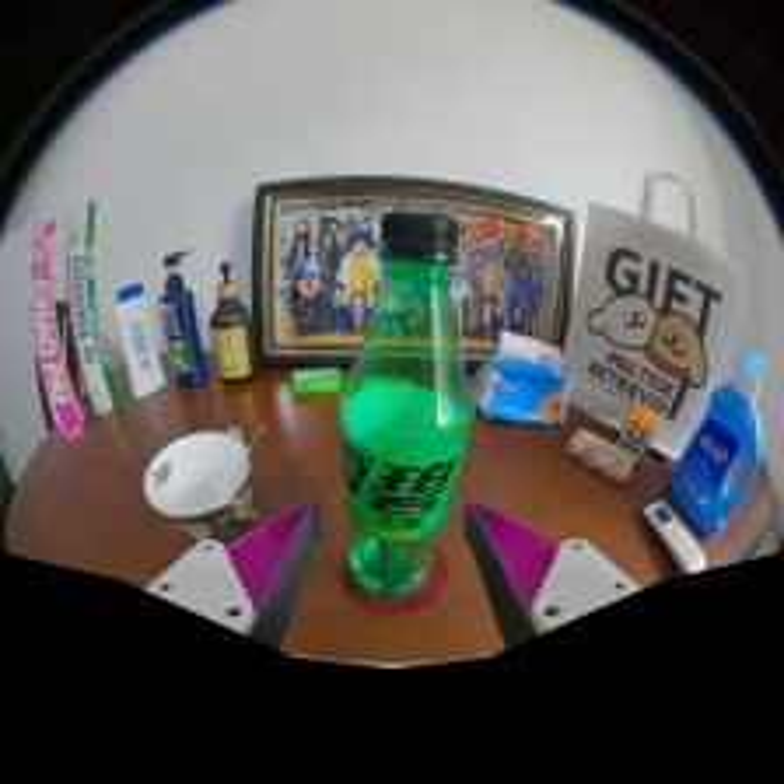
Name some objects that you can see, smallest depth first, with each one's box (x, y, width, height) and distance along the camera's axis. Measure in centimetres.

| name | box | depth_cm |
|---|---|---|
| green plastic bottle | [340, 214, 136, 384] | 11.7 |
| red round coaster | [343, 546, 105, 70] | 19.3 |
| blue detergent bottle | [158, 252, 48, 136] | 40.4 |
| blue tissue pack | [476, 357, 91, 70] | 41.3 |
| brown pump bottle | [210, 262, 46, 120] | 44.4 |
| green small box | [290, 368, 53, 28] | 48.1 |
| framed group photo | [252, 178, 322, 190] | 49.5 |

